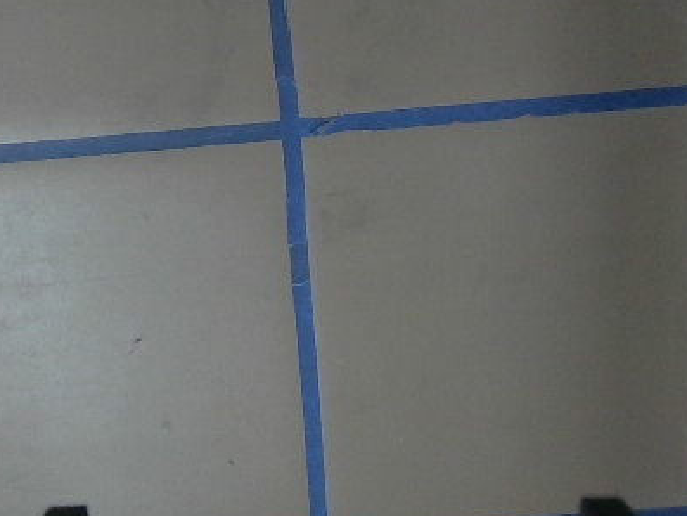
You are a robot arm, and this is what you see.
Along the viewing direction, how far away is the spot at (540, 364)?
About 46.2 centimetres from the camera.

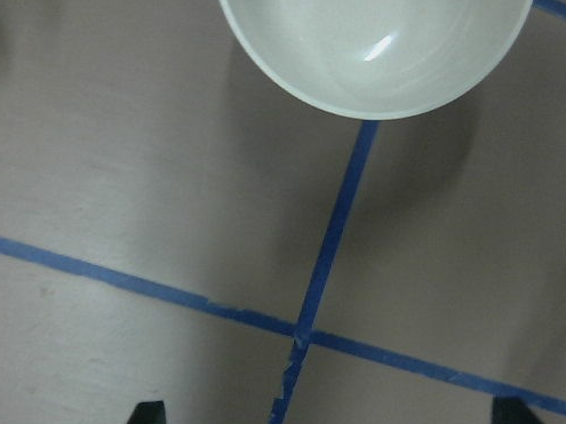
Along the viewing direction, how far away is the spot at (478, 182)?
About 32.8 centimetres from the camera.

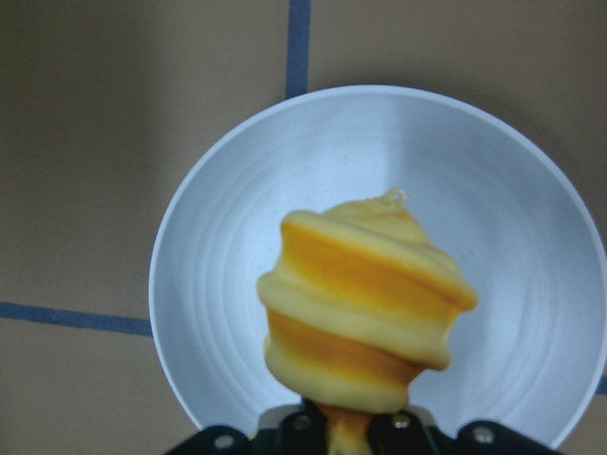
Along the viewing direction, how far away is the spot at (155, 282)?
About 20.5 centimetres from the camera.

